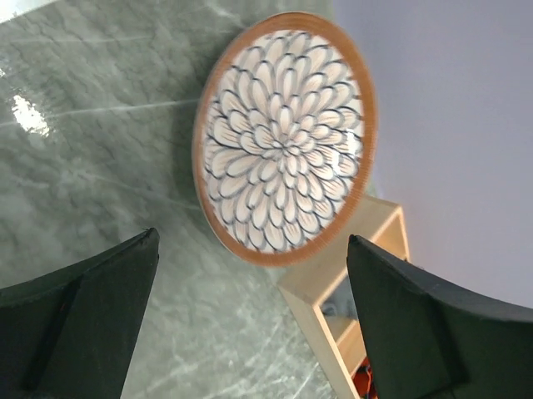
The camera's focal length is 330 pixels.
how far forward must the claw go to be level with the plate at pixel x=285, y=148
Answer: approximately 149 millimeters
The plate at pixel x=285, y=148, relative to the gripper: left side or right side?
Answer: right
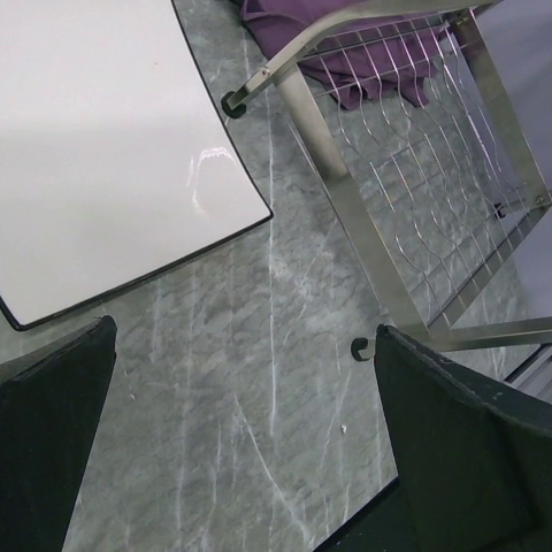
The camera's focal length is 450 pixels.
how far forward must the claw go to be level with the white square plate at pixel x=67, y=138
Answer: approximately 188 millimeters
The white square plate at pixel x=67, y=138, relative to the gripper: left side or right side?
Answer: left
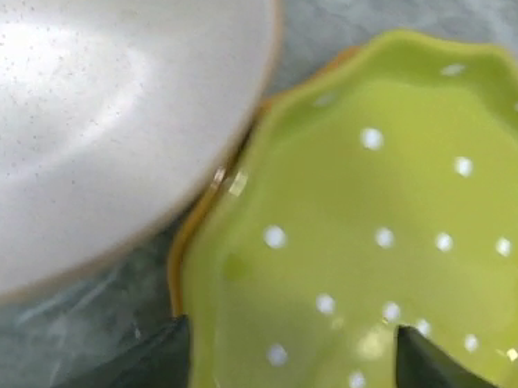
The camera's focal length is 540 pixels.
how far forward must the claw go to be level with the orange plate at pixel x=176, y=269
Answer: approximately 28 millimeters
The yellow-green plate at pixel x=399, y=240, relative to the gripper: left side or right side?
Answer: right
